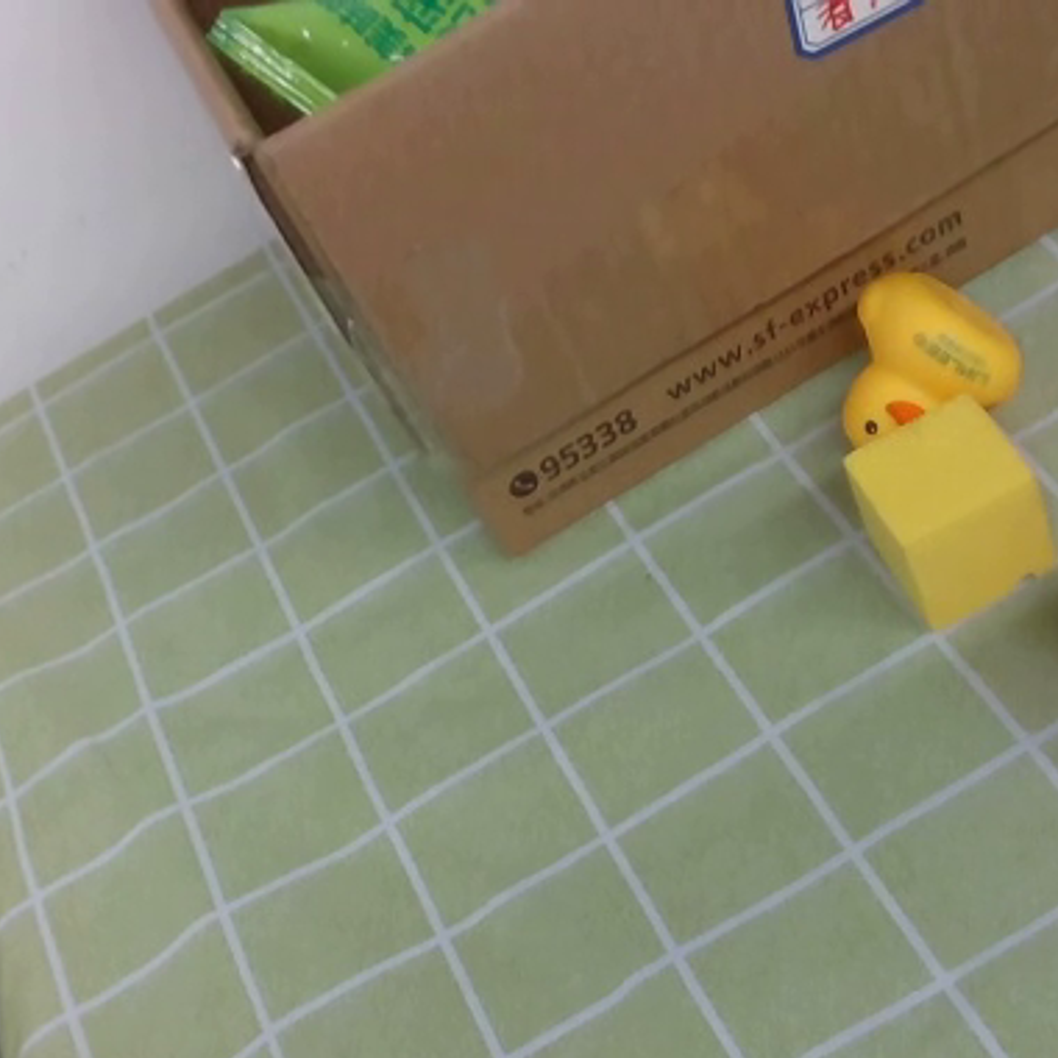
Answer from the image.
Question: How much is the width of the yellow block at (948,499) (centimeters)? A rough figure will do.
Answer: 4 cm

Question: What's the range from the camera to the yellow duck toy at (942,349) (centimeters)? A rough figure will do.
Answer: 44 cm

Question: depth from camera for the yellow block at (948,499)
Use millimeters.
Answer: 414 mm

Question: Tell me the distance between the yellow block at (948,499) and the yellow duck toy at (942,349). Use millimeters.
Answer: 50 mm

